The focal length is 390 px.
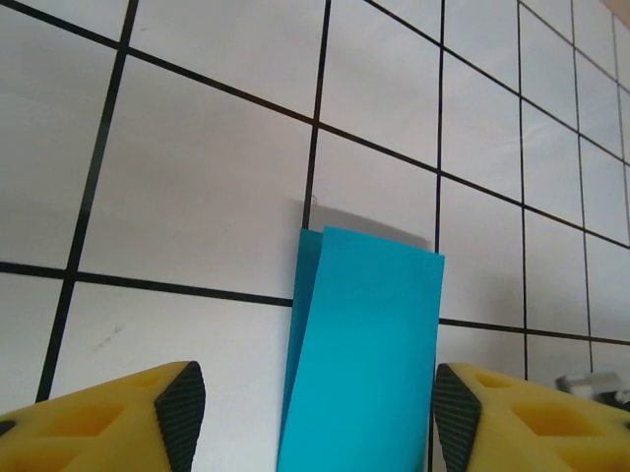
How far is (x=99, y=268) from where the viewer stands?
15.3 centimetres

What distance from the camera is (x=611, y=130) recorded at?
430 mm

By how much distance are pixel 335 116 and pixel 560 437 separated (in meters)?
0.196

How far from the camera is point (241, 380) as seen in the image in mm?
176

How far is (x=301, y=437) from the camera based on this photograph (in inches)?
7.33

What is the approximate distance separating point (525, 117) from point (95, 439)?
378 mm

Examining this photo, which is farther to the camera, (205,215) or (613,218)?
(613,218)

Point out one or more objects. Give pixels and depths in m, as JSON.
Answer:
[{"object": "paper", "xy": [364, 344], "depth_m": 0.211}]

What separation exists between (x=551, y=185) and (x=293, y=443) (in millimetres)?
310

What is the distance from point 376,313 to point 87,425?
0.164m

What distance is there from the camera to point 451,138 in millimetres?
279

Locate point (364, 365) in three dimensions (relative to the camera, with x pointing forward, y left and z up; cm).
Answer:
(20.9, -2.8, -6.8)

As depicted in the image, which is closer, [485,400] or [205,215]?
[485,400]

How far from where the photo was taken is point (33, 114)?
148 millimetres

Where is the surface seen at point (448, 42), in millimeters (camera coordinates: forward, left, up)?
(292, -102, 148)

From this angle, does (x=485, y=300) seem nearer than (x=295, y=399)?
No

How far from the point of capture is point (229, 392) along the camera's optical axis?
6.80 inches

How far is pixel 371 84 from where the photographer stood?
0.801ft
